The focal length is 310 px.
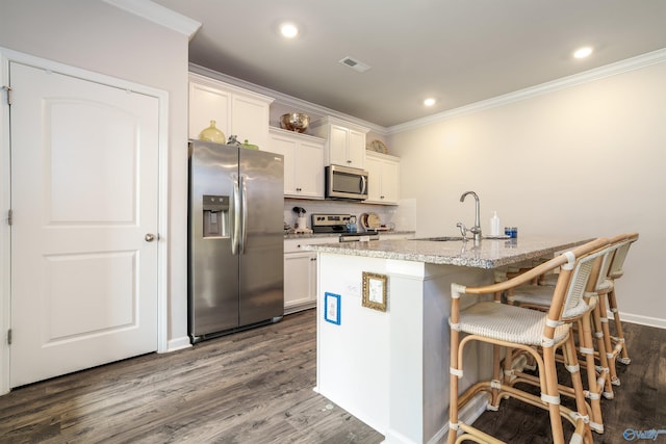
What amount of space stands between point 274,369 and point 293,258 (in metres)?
1.45

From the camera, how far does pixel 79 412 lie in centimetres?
169

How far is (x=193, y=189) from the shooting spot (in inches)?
103

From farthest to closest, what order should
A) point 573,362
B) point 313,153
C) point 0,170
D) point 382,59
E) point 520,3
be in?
point 313,153 > point 382,59 > point 520,3 > point 0,170 > point 573,362

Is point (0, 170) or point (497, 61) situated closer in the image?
point (0, 170)

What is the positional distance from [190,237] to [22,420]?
1408 mm

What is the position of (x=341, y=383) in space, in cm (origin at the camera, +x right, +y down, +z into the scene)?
(5, 90, 175)

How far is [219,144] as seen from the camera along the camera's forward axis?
8.91ft

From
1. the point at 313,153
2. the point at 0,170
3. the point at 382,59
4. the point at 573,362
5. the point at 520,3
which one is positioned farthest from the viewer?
the point at 313,153

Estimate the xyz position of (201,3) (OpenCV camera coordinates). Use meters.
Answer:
(-0.96, -1.60, 2.29)

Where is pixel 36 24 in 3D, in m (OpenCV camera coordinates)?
(-1.87, -1.25, 1.97)

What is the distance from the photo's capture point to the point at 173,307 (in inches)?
99.6

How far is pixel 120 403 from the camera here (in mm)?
1765

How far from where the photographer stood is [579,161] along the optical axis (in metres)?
3.44

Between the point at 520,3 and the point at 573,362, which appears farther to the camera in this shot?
the point at 520,3

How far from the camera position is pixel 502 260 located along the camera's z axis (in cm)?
116

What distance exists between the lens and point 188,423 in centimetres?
159

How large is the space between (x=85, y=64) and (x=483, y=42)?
3.13 meters

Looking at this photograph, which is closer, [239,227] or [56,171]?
[56,171]

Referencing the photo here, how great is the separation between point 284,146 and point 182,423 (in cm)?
292

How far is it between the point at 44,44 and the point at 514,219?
15.3ft

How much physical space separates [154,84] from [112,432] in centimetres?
229

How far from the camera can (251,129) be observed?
3.23 metres
